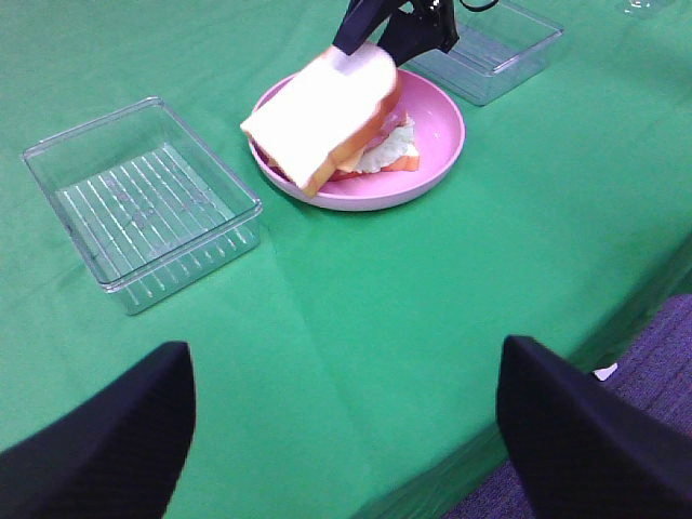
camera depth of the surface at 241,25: 70.7 cm
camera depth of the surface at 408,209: 49.0 cm
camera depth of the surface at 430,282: 43.7 cm
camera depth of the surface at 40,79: 62.7 cm
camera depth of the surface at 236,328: 41.0 cm
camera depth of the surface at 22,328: 41.1 cm
